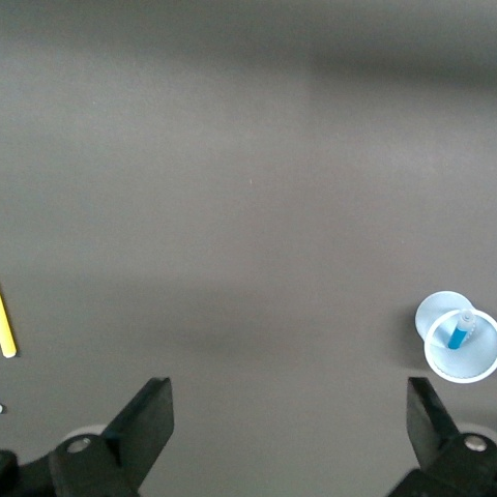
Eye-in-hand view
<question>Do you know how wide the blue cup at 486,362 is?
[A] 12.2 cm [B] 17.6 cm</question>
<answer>A</answer>
